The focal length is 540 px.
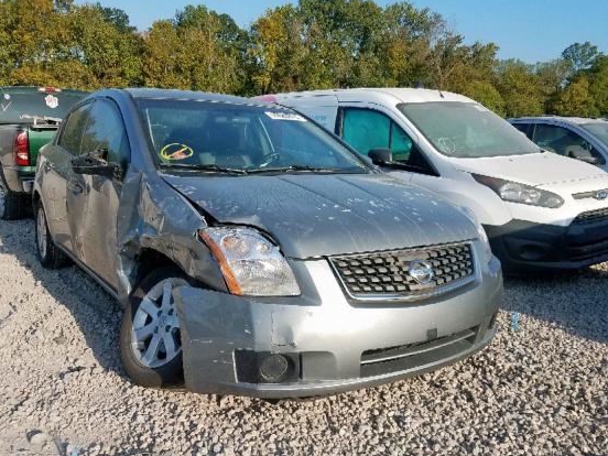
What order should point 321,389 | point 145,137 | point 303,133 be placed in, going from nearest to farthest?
point 321,389, point 145,137, point 303,133

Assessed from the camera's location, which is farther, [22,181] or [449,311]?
[22,181]

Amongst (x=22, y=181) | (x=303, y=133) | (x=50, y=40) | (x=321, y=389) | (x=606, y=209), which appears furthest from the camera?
(x=50, y=40)

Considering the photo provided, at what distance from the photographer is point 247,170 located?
11.1 feet

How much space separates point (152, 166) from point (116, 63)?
4123cm

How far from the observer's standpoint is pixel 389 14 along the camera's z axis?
221 feet

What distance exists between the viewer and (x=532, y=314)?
14.1 ft

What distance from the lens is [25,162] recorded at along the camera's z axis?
6.59 meters

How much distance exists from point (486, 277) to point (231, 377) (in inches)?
57.3

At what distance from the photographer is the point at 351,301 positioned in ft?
7.94

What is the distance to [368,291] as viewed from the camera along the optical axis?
97.7 inches

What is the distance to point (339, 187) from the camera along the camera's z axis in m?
3.19

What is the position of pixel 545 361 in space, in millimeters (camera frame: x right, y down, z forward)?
(1518, 840, 3440)

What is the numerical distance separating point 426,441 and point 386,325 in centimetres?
63

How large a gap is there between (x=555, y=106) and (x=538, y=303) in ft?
168

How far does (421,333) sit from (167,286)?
1.27 metres

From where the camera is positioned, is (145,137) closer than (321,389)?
No

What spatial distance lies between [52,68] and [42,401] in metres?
39.3

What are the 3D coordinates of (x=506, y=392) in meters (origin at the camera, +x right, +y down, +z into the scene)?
(1.12, 0.92, 3.05)

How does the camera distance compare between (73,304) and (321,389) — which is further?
(73,304)

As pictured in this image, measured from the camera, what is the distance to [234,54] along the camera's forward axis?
47.9 metres

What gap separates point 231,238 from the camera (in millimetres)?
2487

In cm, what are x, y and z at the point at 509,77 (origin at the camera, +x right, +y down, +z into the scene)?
(1926, -1410, 5116)
